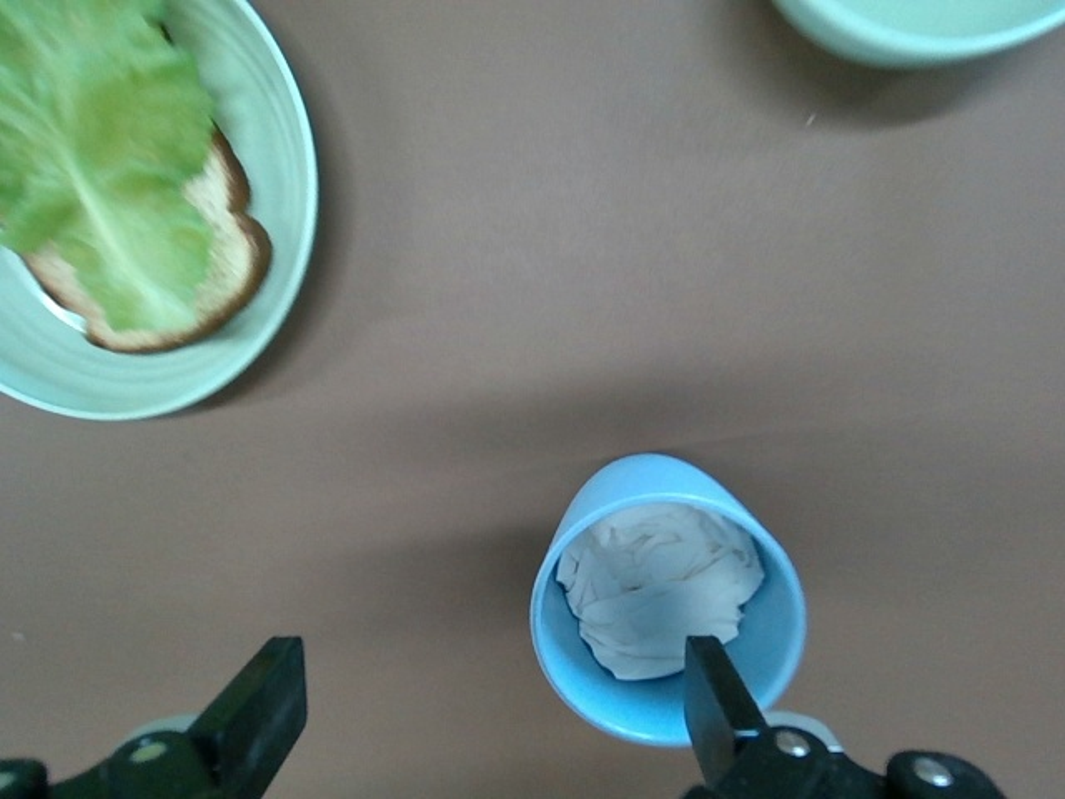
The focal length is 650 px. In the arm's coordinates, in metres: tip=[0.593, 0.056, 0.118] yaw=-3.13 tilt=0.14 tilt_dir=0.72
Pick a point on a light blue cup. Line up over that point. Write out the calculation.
Light blue cup: pixel (641, 711)
Where the gripper would land: (545, 494)
Gap right in the picture ~ 0.039 m
Gap up in the picture ~ -0.042 m
Picture right, in the arm's axes = (cos(yaw), sin(yaw)) = (cos(-3.13), sin(-3.13)) = (-1.000, -0.012)
Picture up, in the arm's axes = (-sin(yaw), cos(yaw)) = (0.012, -1.000)
Move = gap right * picture right + gap up * picture up = 0.039 * (-1.000, -0.012) + (-0.042) * (0.012, -1.000) = (-0.040, 0.042) m
Goal = tip + move = (0.593, 0.056) + (-0.040, 0.042) = (0.553, 0.098) m
Length of the move = sqrt((-0.040)**2 + 0.042**2) = 0.058 m
Lined up already (within 0.02 m)? 0.058 >= 0.02, so no
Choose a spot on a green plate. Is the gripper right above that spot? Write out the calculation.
Green plate: pixel (54, 370)
Where the gripper would land: (545, 494)
Gap right in the picture ~ -0.219 m
Gap up in the picture ~ 0.060 m
Picture right, in the arm's axes = (cos(yaw), sin(yaw)) = (cos(-3.13), sin(-3.13)) = (-1.000, -0.012)
Picture up, in the arm's axes = (-sin(yaw), cos(yaw)) = (0.012, -1.000)
Move = gap right * picture right + gap up * picture up = -0.219 * (-1.000, -0.012) + 0.060 * (0.012, -1.000) = (0.220, -0.057) m
Goal = tip + move = (0.593, 0.056) + (0.220, -0.057) = (0.813, -0.001) m
Length of the move = sqrt(0.220**2 + (-0.057)**2) = 0.227 m
Lined up (within 0.02 m)? 0.227 >= 0.02, so no
